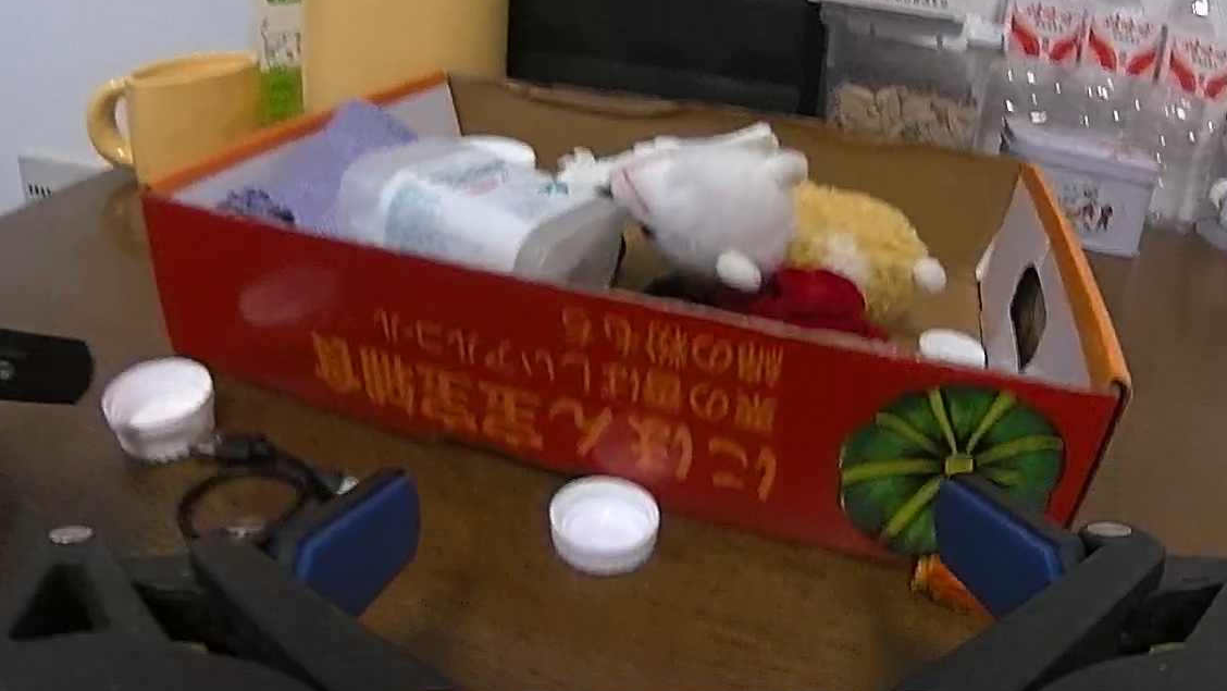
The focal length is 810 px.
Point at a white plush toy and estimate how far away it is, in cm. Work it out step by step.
Pixel: (723, 199)
Edges: (609, 188), (794, 226)
Apparent size = √((794 - 609)² + (226 - 188)²) = 189 px
Real size ≈ 6.4 cm
Depth = focal length × real size / apparent size = 810 × 6.4 / 189 = 27.4 cm
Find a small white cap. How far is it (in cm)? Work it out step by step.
Pixel: (604, 526)
Edges: (549, 526), (660, 526)
Apparent size = 660 - 549 = 111 px
Real size ≈ 3.0 cm
Depth = focal length × real size / apparent size = 810 × 3.0 / 111 = 21.9 cm
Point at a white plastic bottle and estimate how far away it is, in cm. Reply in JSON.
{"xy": [473, 205], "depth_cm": 24.9}
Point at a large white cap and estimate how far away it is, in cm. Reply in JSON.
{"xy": [158, 395], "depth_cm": 22.9}
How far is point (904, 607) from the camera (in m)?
0.20
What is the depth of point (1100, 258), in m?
0.47
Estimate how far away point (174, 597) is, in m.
0.07
